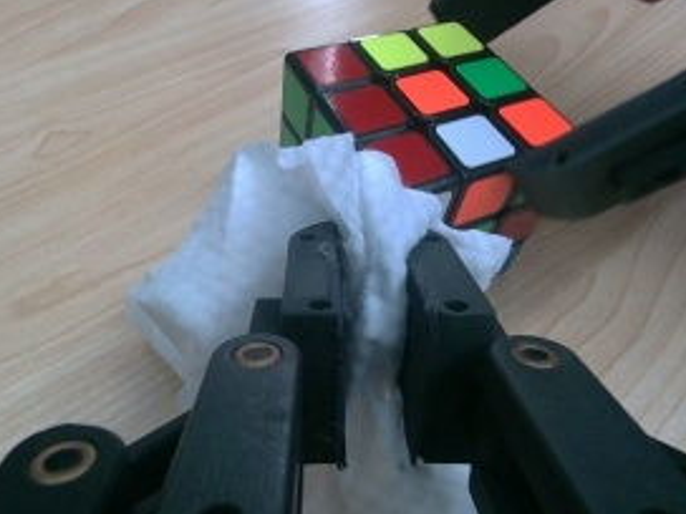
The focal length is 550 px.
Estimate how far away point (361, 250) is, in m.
0.089
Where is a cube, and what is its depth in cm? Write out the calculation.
Pixel: (414, 89)
Endpoints: (300, 50), (516, 153)
Apparent span = sqrt((516 - 300)**2 + (153 - 50)**2) = 239 px
Real span ~ 5.6 cm
Distance from the camera = focal length * real span / apparent span = 550 * 5.6 / 239 = 12.9 cm
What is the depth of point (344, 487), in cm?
9.0
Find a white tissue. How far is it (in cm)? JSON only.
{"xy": [384, 507], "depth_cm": 8.7}
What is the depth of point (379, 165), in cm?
9.2
